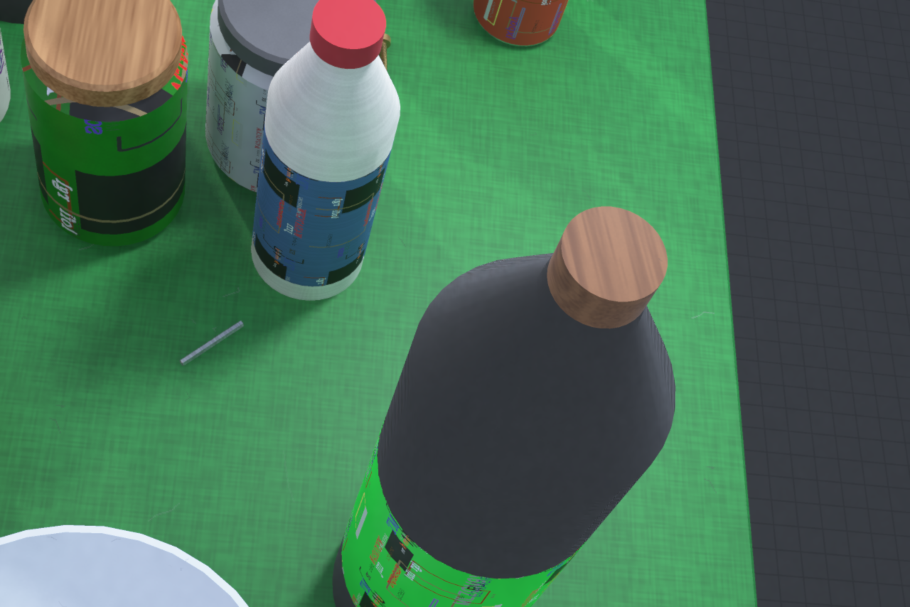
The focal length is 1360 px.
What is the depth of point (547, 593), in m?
0.647
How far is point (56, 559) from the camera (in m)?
0.573
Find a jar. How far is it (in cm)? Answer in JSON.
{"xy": [107, 114], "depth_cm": 59.1}
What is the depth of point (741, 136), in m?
1.993
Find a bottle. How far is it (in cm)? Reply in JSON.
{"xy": [515, 423], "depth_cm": 40.2}
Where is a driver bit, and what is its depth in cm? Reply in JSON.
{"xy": [211, 343], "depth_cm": 67.2}
